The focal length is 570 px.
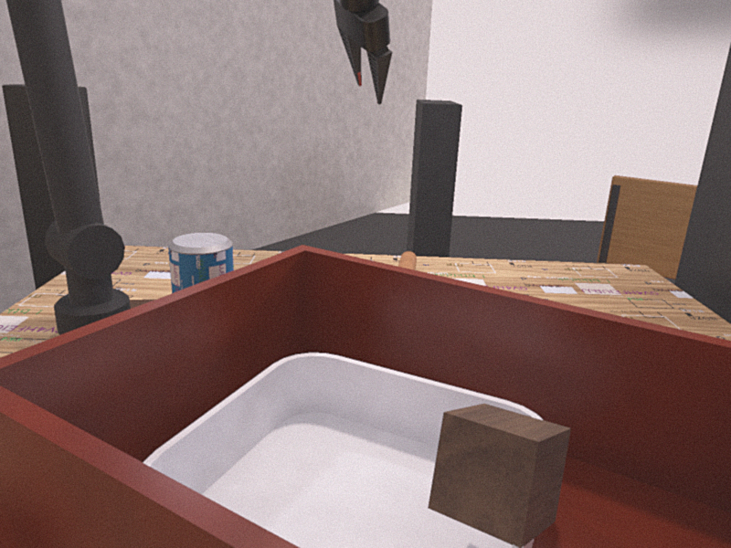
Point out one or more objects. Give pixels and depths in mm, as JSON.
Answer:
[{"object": "block", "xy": [499, 471], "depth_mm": 288}]

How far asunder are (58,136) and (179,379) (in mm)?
277

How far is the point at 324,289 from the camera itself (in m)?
0.518

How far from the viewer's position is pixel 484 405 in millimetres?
344

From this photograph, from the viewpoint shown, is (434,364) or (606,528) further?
(434,364)

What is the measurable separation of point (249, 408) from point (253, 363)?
0.250 ft

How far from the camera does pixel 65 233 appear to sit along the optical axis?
1.853 ft

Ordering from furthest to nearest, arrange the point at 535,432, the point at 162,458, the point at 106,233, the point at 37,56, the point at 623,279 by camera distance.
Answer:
the point at 623,279 > the point at 106,233 > the point at 37,56 > the point at 162,458 > the point at 535,432

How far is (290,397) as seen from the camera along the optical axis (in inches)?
18.15

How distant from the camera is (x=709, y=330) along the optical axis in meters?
0.683

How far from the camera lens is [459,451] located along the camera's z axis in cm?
30.2

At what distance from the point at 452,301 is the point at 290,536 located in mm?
208

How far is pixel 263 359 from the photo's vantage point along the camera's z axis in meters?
0.498

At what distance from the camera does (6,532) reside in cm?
30.1

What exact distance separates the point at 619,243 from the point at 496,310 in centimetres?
181.0

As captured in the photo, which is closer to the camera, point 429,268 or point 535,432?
point 535,432

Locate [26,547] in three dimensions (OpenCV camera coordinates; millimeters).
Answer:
(-174, 140, 293)

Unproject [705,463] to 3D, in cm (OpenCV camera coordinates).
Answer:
(23.0, 12.8, 38.6)
